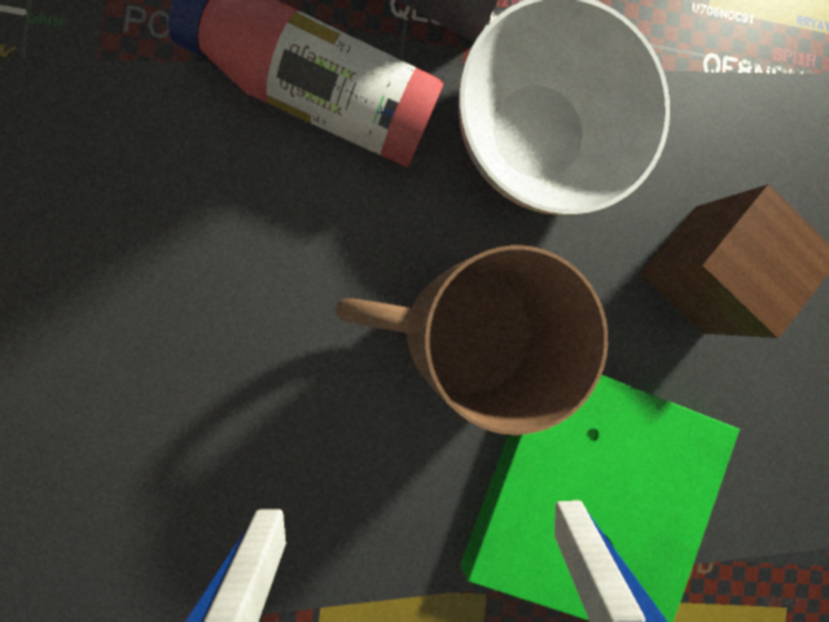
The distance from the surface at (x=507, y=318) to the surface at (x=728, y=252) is 10.9 cm.
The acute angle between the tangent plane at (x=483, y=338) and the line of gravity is 90°.
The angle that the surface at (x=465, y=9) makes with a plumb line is 0°.
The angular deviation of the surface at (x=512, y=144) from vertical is 90°.
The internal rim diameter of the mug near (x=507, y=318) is 7.0 cm.
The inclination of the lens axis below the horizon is 82°.
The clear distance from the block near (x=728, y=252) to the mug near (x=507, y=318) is 6.8 cm.
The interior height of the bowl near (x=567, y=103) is 3.8 cm.
